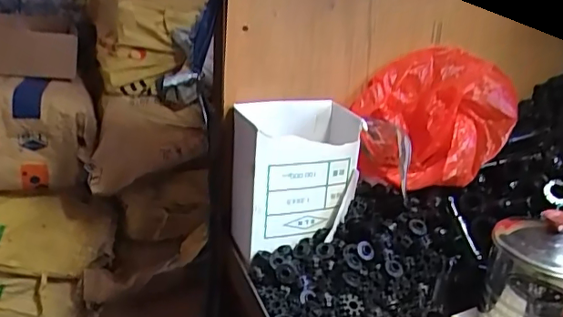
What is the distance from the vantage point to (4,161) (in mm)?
906

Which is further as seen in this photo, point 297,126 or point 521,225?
point 297,126

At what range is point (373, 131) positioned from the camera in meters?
0.575

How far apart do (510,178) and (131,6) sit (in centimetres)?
78.7

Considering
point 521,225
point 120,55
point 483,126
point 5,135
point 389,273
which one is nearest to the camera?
point 521,225

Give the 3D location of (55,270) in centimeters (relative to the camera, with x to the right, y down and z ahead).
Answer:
(-42.7, 21.1, 100.0)

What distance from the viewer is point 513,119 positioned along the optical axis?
1.917 ft

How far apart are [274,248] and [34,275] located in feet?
2.138

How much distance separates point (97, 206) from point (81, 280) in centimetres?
14.7

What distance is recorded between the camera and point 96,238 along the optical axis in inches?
39.87

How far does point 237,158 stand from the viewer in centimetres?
52.9

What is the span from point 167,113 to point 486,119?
638mm

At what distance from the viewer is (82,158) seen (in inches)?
36.52

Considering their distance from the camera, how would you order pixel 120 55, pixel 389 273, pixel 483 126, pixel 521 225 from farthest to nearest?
pixel 120 55
pixel 483 126
pixel 389 273
pixel 521 225

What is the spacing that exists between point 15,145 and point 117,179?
7.19 inches

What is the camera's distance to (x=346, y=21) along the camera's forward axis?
56.4 cm

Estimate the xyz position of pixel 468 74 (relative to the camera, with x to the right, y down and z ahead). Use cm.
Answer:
(22.1, -10.0, 62.6)

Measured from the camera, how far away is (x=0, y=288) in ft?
3.330

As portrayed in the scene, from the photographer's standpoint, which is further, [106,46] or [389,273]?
[106,46]

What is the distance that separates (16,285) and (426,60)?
859mm

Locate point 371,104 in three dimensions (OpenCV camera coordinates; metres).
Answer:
(0.105, -0.063, 0.617)

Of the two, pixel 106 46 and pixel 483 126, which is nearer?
pixel 483 126

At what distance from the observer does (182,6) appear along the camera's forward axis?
1.021m
